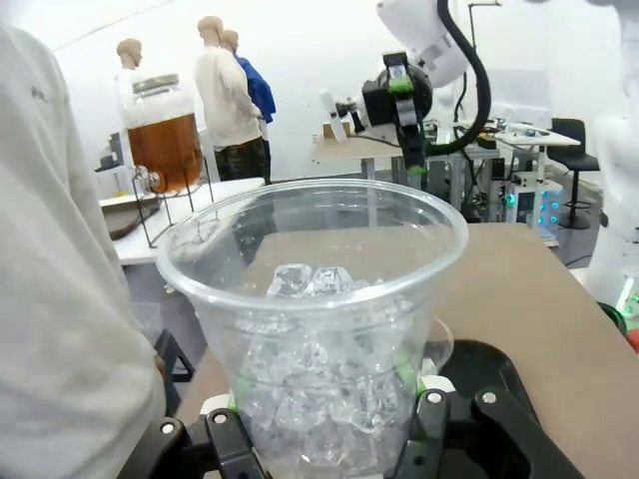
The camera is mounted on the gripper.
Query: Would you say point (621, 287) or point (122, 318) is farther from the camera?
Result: point (621, 287)
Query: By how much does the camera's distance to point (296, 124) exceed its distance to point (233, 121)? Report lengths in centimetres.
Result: 172 cm
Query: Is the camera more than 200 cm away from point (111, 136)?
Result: yes
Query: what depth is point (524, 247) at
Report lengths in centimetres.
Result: 64 cm
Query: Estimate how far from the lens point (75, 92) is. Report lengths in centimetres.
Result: 325 cm
